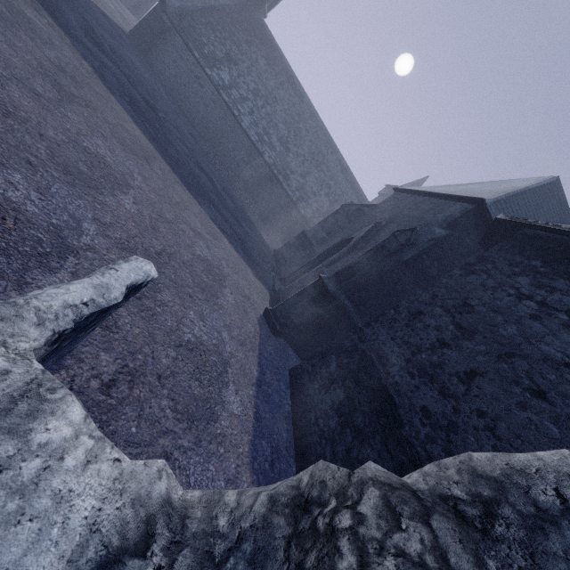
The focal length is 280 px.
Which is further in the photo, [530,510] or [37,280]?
[37,280]

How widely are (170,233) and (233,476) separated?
5431 mm

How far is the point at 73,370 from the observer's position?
310 cm

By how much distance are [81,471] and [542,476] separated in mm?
1611

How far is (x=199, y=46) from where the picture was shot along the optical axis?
64.2ft

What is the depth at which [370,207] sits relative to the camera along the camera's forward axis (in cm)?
1512

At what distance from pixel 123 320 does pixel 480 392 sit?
5.73 m

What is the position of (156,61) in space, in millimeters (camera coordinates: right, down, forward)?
(-8813, -15277, 19516)

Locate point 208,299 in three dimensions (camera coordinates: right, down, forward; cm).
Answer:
(-182, 35, 682)

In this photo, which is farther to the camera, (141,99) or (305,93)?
(305,93)

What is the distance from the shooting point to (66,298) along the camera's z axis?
1496mm

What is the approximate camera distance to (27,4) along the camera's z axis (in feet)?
25.2

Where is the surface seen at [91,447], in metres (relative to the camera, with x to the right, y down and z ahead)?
(-0.65, 0.55, 0.96)

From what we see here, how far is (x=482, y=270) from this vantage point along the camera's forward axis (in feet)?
22.9

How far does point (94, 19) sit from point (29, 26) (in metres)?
9.12

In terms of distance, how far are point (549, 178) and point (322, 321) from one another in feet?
35.5

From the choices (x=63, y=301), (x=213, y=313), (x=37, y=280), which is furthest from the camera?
(x=213, y=313)

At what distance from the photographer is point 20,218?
11.9 ft

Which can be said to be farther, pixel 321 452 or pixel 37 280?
pixel 321 452

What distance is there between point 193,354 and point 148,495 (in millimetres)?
4269

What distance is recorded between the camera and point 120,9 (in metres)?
22.8

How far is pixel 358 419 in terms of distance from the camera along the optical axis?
5754mm

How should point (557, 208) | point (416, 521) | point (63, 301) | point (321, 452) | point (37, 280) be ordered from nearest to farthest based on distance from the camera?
point (416, 521)
point (63, 301)
point (37, 280)
point (321, 452)
point (557, 208)
